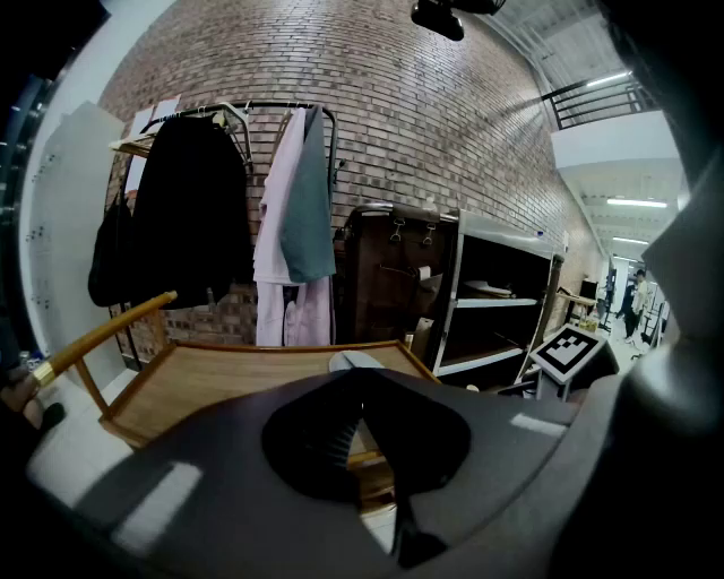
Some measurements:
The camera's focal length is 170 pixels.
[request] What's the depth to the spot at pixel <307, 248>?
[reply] about 37.0 cm
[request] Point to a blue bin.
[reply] not in frame
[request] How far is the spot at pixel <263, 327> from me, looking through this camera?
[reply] about 51.1 cm
